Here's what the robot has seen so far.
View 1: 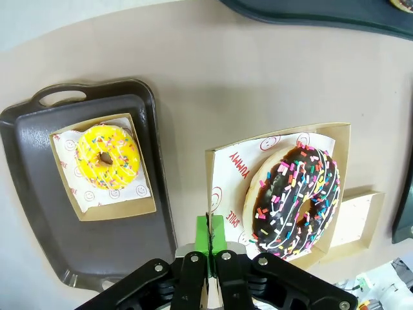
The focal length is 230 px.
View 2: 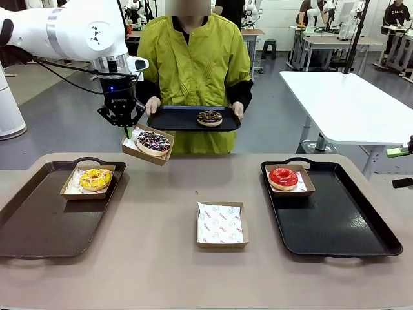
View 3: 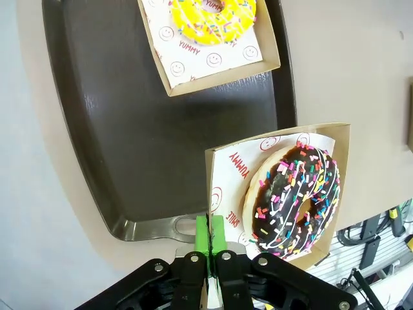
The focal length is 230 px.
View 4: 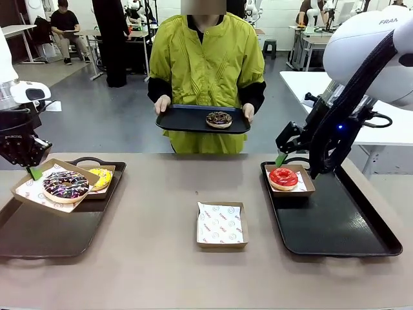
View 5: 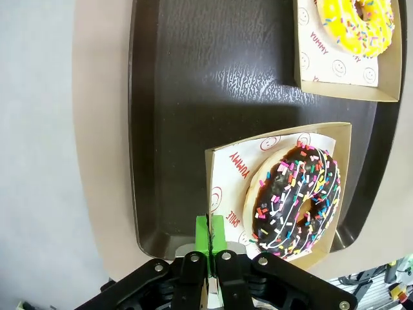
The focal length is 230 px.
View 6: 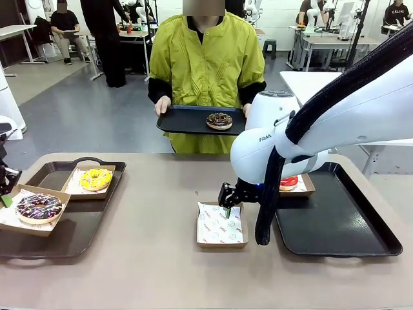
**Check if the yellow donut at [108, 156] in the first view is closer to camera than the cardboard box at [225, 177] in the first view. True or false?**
False.

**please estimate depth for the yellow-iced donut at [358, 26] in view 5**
It's about 6.0 in away.

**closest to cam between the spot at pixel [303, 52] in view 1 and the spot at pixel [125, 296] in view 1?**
Pretty sure it's the spot at pixel [125, 296] in view 1.

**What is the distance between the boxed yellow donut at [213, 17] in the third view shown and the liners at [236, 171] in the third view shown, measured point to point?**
I get 6.7 in.

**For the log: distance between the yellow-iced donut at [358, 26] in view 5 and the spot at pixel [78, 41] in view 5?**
10.4 in

